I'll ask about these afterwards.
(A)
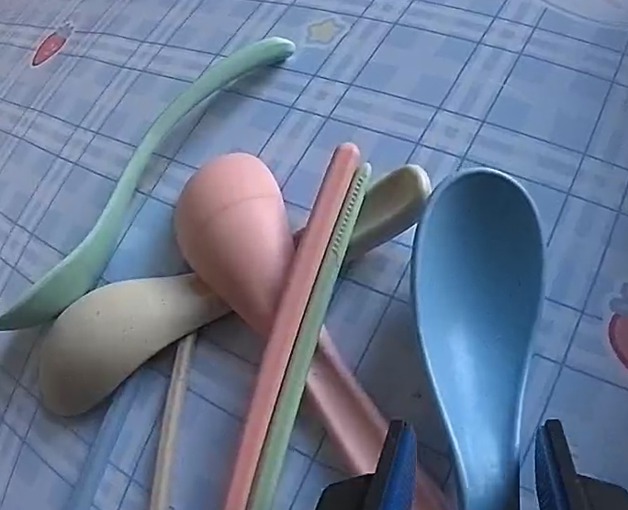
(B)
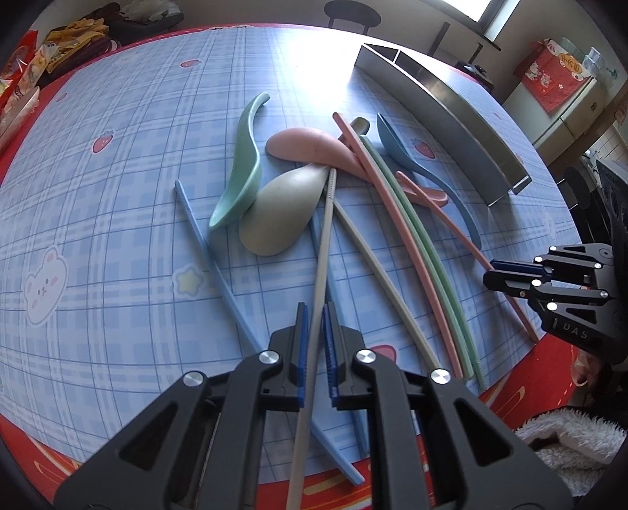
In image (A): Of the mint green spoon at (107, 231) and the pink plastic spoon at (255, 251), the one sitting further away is the mint green spoon.
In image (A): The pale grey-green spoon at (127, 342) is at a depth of 6.6 in.
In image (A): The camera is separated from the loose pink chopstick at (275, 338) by 5.9 in.
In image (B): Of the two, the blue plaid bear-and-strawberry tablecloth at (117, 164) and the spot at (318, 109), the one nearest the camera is the blue plaid bear-and-strawberry tablecloth at (117, 164).
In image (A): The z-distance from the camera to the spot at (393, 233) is 6.3 in.
